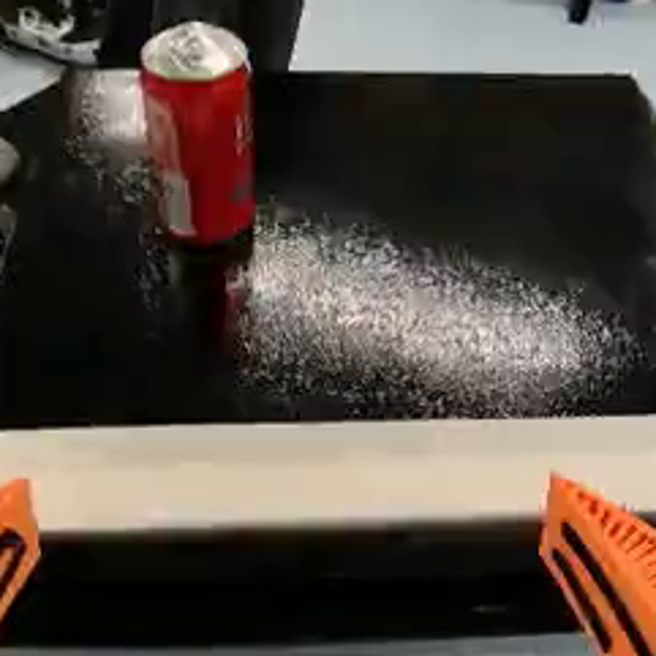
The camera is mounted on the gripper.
Across, is the red drink can bigger than 100 mm?
A. Yes B. No
B.
Guess how far the red drink can is from the lens.
A. 689 mm B. 229 mm C. 331 mm D. 477 mm
C.
What is the true length of the red drink can, not its size in pixels?
A. 115 mm B. 56 mm
A.
